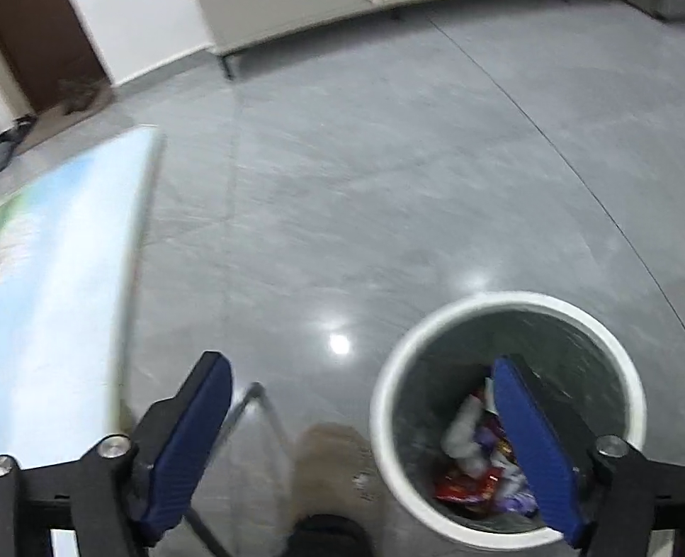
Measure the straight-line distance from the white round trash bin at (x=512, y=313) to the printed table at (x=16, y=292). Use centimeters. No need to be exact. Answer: 47
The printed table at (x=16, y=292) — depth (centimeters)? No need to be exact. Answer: 31
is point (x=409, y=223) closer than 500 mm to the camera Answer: no
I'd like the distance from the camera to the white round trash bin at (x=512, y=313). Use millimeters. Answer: 412
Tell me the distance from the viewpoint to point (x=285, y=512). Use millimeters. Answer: 573
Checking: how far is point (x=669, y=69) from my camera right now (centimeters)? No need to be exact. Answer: 101
